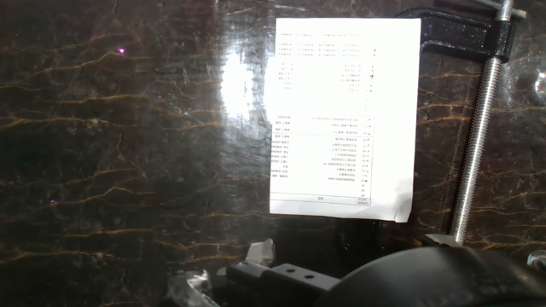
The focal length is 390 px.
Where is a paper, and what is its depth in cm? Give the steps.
Pixel: (344, 114)
Endpoints: (337, 217), (347, 18)
Apparent span = √((347 − 337)² + (217 − 18)²) = 199 px
Physical span ≈ 21.4 cm
Depth = focal length × physical span / apparent span = 390 × 21.4 / 199 = 41.9 cm
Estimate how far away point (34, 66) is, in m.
0.42
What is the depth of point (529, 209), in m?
0.42
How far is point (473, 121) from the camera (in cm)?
41.4
